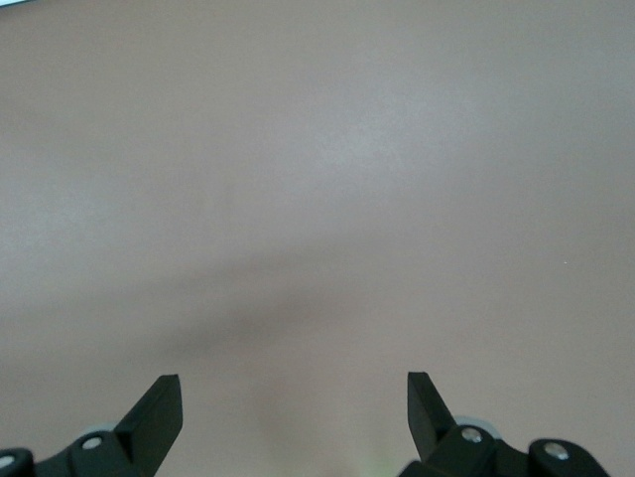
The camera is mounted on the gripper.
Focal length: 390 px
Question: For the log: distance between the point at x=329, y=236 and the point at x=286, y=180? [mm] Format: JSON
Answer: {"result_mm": 116}

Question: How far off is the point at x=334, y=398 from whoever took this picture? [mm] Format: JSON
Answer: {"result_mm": 681}

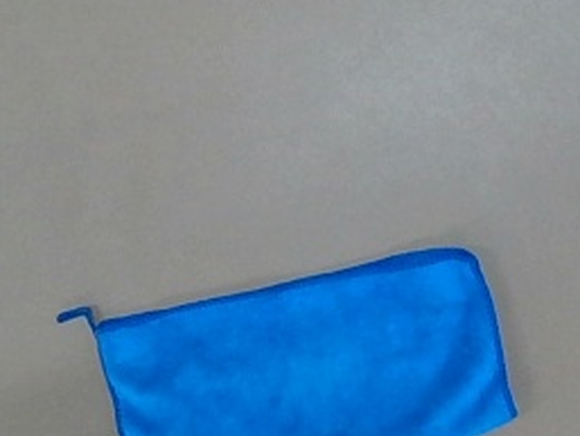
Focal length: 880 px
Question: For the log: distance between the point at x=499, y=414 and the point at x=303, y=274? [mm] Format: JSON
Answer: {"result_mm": 180}

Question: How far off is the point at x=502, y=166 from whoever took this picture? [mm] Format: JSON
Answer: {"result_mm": 630}

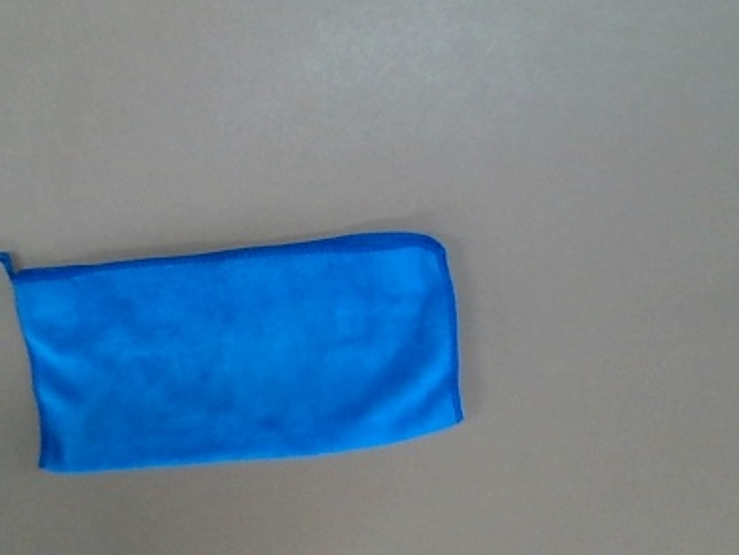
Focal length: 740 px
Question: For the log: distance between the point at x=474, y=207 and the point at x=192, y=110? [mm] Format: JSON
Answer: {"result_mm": 191}

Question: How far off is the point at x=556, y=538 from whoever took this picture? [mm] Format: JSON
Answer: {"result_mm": 542}

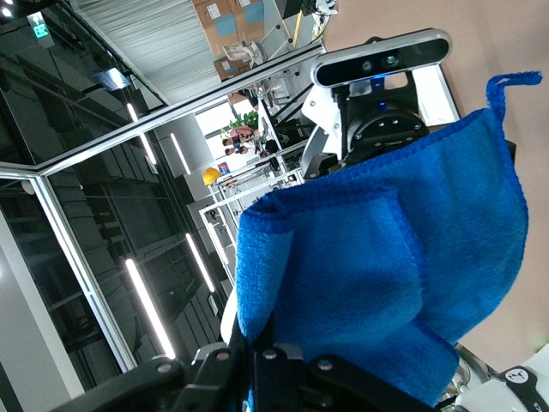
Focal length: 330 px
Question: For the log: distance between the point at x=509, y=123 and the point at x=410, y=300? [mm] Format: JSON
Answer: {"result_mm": 543}

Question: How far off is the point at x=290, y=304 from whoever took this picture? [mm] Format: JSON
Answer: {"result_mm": 153}

